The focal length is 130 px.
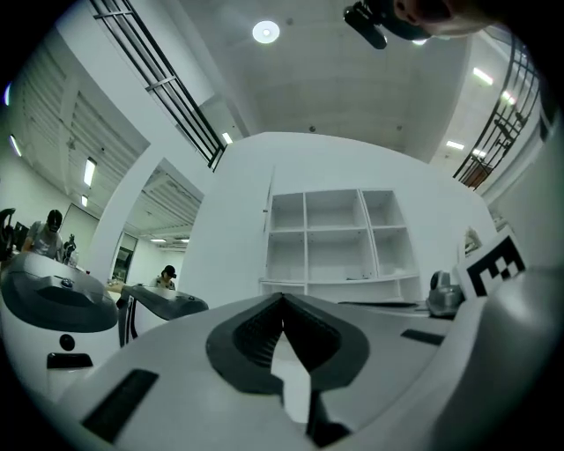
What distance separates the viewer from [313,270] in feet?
3.120

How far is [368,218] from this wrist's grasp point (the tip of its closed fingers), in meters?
0.873

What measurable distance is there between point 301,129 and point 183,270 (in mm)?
5386

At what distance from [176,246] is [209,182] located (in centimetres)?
455.9

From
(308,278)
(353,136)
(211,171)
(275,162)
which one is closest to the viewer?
(308,278)

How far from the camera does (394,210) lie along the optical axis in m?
0.814

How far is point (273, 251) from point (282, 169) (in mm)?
994

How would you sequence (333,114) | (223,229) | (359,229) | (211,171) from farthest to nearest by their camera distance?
(333,114)
(211,171)
(223,229)
(359,229)

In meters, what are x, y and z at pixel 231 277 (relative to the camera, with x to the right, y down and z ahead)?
(-0.452, 0.450, 1.110)

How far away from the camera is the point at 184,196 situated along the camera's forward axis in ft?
6.991

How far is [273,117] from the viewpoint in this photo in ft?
12.931

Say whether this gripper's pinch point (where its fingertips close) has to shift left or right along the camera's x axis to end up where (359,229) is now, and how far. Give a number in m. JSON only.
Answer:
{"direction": "right", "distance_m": 0.481}

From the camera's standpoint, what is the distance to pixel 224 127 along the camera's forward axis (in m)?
3.389

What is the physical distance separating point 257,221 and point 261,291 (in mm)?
697

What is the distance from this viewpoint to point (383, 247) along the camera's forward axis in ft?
2.880

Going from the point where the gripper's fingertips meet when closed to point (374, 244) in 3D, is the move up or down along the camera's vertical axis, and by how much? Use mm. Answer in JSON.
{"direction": "down", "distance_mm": 51}

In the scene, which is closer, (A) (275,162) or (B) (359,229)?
(B) (359,229)

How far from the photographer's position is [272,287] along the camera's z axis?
0.944 m

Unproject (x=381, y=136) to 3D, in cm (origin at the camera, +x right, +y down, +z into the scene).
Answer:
(362.5, -333.0, 361.6)

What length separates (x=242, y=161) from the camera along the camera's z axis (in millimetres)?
1846

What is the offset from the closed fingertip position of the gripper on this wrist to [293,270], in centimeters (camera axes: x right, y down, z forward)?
(7.8, 28.4, 88.0)

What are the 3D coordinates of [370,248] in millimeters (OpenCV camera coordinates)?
(532, 131, 706)

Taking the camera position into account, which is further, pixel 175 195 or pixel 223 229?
pixel 175 195

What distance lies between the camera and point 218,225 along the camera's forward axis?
1.408 m

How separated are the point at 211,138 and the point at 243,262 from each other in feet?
8.091

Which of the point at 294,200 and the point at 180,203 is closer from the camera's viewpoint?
the point at 294,200

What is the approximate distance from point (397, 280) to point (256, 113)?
202.82 inches
